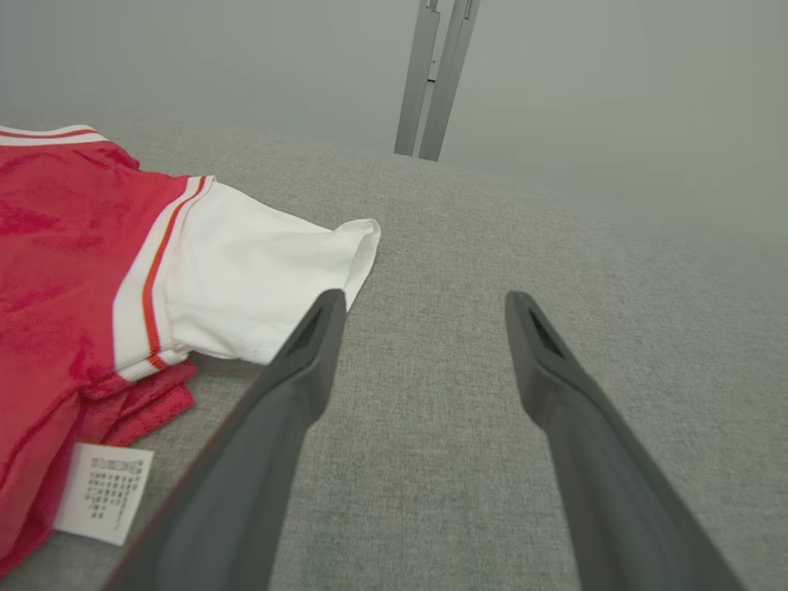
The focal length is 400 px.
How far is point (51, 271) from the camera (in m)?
0.15
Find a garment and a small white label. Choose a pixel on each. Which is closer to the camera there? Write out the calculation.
Garment: at (38, 232), depth ≈ 17.4 cm
Small white label: at (107, 469), depth ≈ 12.1 cm
Depths: 12.1 < 17.4
Answer: small white label
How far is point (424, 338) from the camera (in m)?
0.21
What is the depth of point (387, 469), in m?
0.16
